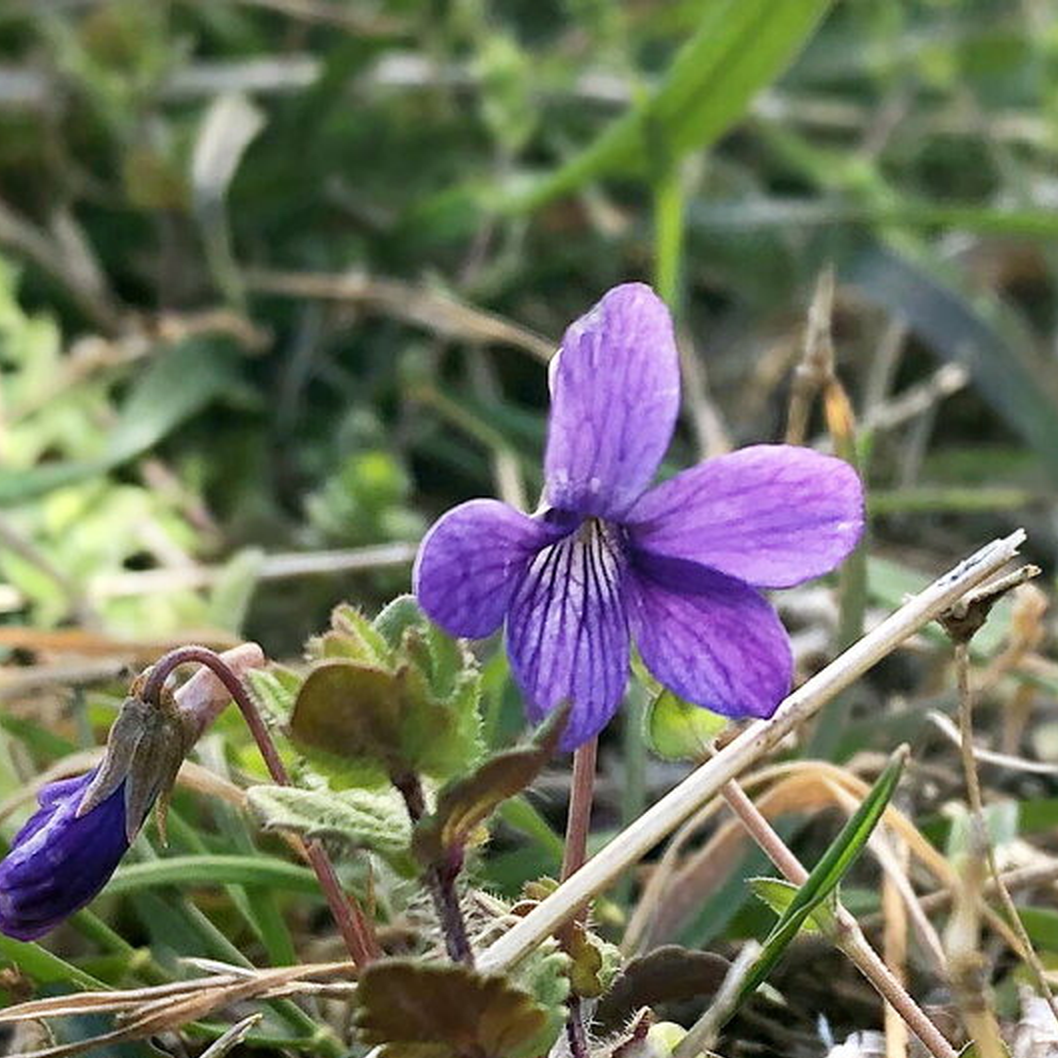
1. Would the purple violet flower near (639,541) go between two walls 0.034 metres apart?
yes
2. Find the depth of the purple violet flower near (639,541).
0.115 metres, roughly.
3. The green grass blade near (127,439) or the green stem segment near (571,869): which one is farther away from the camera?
The more distant is the green grass blade.
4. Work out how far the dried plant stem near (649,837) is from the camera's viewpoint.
Roughly 0.115 metres.
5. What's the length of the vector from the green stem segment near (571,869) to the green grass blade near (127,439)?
Roughly 0.080 metres in a straight line.
